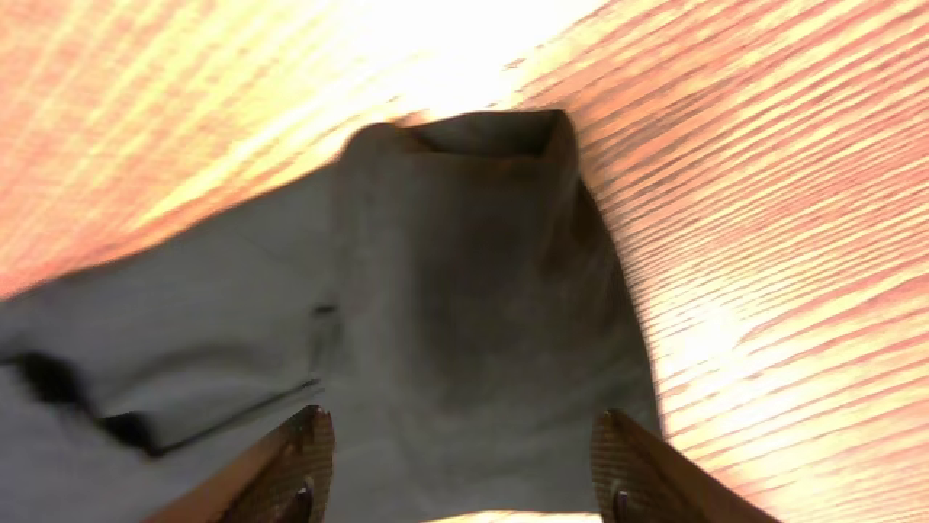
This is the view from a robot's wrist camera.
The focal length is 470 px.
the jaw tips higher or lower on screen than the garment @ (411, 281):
lower
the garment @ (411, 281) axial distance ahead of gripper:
3.7 inches
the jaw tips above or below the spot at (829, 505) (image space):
above
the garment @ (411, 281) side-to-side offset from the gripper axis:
left: 0.8 inches
